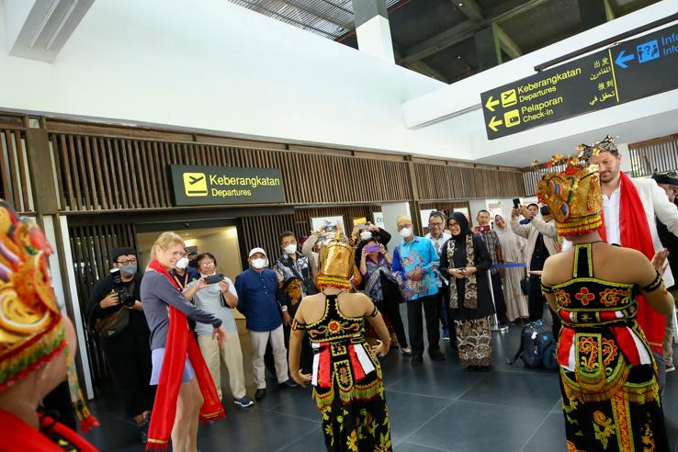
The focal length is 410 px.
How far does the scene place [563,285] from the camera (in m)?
1.60

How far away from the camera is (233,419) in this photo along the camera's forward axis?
371cm

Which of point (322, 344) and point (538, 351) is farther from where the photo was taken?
point (538, 351)

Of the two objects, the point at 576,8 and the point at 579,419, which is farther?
the point at 576,8

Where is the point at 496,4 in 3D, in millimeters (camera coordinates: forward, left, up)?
(11347, -4353, 6043)

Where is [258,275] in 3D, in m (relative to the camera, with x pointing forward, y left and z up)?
(4.46, 0.85, -0.54)

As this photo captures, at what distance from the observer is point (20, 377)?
70cm

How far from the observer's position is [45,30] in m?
4.11

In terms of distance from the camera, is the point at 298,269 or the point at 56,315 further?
the point at 298,269

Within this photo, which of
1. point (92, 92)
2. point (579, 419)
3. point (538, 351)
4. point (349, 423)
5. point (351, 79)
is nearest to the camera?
point (579, 419)

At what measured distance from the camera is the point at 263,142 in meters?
6.67

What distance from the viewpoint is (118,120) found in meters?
5.01

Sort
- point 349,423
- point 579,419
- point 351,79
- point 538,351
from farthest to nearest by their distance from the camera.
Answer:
point 351,79, point 538,351, point 349,423, point 579,419

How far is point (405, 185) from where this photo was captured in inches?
357

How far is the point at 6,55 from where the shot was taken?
4.37 metres

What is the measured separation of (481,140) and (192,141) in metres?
7.98

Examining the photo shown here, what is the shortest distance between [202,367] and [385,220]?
21.2ft

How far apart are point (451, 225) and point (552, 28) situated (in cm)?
1145

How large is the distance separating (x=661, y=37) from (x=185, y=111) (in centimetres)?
561

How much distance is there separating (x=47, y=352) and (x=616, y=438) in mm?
1857

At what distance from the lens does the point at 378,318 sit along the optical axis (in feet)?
7.37

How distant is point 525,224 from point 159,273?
4452mm

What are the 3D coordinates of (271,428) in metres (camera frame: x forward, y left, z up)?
(3.39, 0.56, -1.70)
